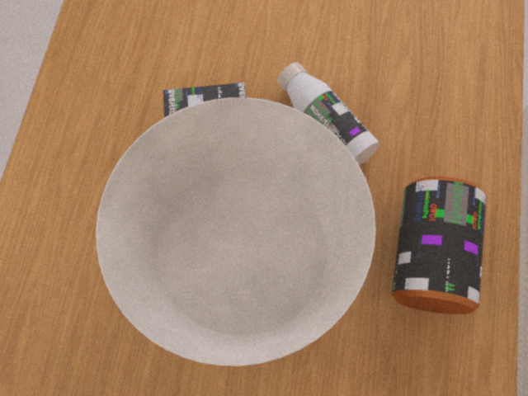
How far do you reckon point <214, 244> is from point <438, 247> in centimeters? 21.0 cm
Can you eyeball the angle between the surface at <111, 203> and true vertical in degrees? 18°
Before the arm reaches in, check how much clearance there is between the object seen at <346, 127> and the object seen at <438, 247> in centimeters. 5.2 cm
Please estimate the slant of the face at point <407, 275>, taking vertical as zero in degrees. 37°
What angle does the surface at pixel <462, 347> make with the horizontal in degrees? 0°
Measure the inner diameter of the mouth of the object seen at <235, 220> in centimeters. 22.7 cm
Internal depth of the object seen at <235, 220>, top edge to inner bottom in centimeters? 9.3 cm
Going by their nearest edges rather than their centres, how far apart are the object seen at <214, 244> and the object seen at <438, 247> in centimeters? 4.5 cm
